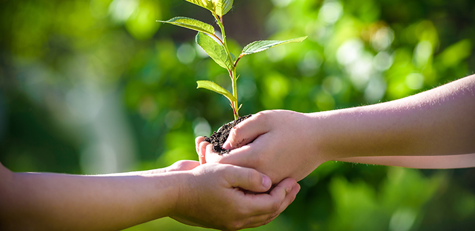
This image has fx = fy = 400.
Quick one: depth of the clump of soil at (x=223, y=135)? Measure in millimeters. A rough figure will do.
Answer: 403 millimetres
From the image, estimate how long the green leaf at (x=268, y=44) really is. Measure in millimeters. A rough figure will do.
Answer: 62 millimetres
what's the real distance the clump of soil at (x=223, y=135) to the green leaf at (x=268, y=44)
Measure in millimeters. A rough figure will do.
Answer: 101 millimetres
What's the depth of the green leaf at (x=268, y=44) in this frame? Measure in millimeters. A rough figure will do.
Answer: 373 millimetres
